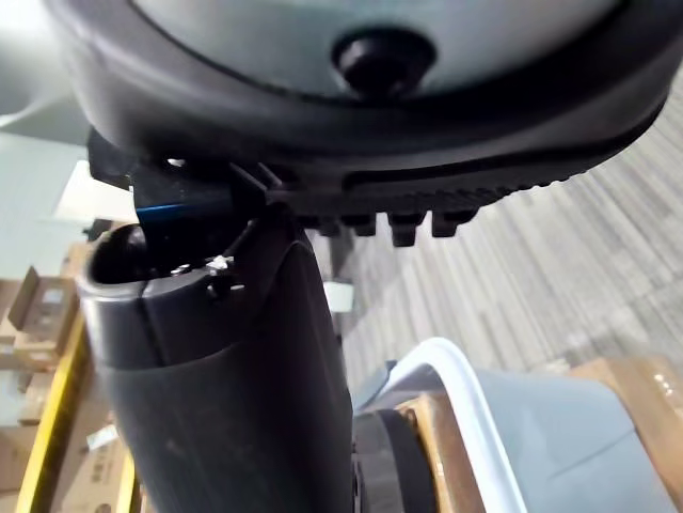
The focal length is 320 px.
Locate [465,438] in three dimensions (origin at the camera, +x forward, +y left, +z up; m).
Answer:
(0.293, -0.106, -0.160)

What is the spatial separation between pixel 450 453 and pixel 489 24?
14.73 inches

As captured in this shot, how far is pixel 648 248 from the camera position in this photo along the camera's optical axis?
23.54 inches

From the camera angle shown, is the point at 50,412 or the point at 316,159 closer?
the point at 316,159

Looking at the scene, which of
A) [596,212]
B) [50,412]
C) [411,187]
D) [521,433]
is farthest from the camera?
[50,412]

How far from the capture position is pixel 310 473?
0.215 feet

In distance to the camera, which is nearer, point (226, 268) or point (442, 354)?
point (226, 268)

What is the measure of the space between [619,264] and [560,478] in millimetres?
494

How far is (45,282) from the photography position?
1.165 meters

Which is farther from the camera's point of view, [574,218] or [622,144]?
[574,218]

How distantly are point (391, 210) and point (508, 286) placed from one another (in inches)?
34.92

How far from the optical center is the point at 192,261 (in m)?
0.058

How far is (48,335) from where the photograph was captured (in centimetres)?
108.5

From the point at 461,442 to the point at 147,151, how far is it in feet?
1.243

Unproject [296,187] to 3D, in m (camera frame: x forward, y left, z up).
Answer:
(0.062, 0.010, 0.014)

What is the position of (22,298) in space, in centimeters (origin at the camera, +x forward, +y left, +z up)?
(108.9, 110.8, -12.8)

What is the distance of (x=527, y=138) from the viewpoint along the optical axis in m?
0.054

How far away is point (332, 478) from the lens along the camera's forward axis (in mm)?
70

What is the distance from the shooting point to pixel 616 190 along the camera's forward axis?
0.649 meters

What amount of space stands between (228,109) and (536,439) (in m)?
0.403

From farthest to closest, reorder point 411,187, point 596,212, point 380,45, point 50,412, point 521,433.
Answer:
point 50,412
point 596,212
point 521,433
point 411,187
point 380,45

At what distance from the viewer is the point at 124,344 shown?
0.159 feet
